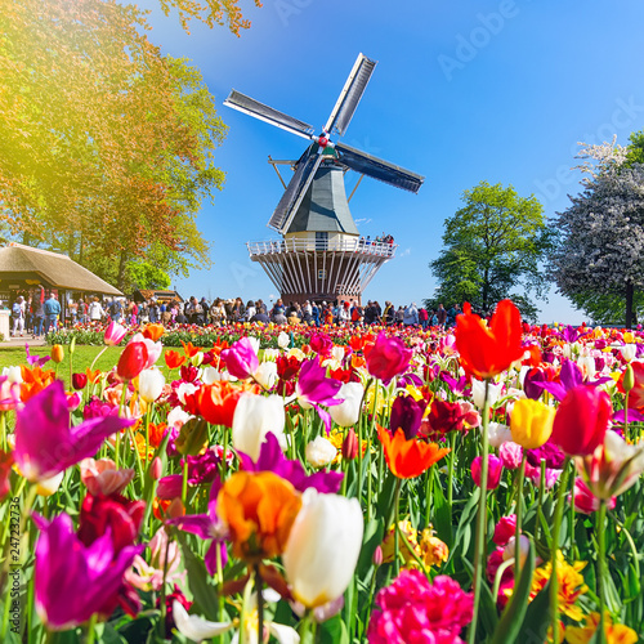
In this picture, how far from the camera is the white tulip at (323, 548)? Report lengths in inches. 19.0 in
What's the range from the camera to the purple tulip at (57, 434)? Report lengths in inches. 19.4 in
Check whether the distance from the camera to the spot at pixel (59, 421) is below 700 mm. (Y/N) Y
